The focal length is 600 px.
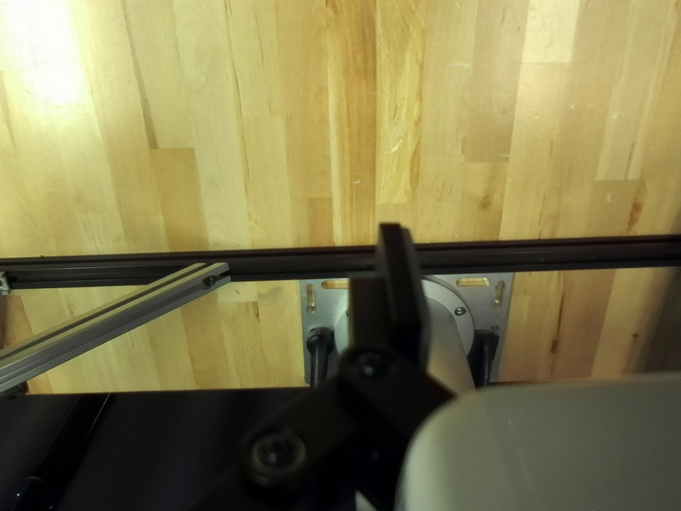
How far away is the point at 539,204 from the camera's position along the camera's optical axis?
49.6 centimetres

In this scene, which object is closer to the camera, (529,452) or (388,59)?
(529,452)

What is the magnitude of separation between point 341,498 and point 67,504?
76.3cm

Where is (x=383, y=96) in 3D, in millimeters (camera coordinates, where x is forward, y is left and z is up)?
(450, -32, 119)

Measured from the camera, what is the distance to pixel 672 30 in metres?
0.430

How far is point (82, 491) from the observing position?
74.9 centimetres

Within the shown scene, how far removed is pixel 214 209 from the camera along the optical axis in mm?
495

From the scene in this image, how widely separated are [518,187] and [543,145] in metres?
0.038

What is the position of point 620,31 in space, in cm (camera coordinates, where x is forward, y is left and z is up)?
(42.9, -19.8, 15.9)

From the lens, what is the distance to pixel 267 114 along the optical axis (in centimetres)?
45.5

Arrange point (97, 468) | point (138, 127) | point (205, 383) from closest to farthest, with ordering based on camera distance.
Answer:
point (138, 127)
point (205, 383)
point (97, 468)

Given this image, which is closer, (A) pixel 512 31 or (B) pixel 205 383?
(A) pixel 512 31

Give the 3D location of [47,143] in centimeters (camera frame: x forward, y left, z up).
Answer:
(46.5, 22.9, 8.7)

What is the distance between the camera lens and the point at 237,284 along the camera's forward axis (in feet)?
1.737

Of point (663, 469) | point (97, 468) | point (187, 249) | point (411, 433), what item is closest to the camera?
point (663, 469)

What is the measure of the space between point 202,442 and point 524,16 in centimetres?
66.1

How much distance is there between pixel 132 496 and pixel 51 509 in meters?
0.095

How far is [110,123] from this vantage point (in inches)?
18.02

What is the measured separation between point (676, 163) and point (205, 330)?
42.4cm

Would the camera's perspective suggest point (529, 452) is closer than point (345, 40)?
Yes

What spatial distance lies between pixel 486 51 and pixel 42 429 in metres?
0.733

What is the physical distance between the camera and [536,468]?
0.222 ft

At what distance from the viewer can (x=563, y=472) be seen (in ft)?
0.219
